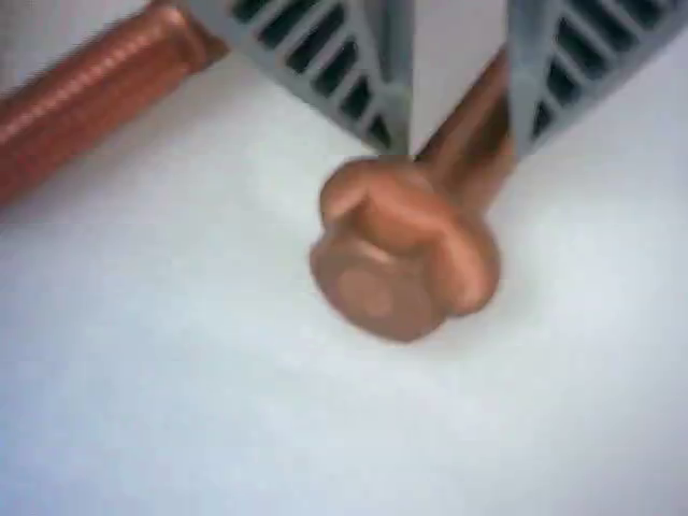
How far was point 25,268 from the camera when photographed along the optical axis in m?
0.136

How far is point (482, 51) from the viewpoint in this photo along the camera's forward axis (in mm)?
105

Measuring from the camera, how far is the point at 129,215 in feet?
0.418

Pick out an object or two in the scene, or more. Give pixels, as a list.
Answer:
- white paper (216,420)
- bolt (403,263)

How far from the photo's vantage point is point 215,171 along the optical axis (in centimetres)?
12.1

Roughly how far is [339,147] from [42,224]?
0.267ft

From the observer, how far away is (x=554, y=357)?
136 millimetres

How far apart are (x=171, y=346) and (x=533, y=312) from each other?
10.2cm

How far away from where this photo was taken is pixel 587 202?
11.7cm

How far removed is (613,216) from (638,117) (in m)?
0.023

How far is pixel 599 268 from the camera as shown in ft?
0.407

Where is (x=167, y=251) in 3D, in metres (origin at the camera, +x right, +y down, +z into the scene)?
(-0.044, 0.000, 0.131)

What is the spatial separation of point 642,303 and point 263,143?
0.105 metres

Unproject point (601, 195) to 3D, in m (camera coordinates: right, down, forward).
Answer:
(0.064, -0.013, 0.116)

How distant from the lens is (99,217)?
0.128 metres
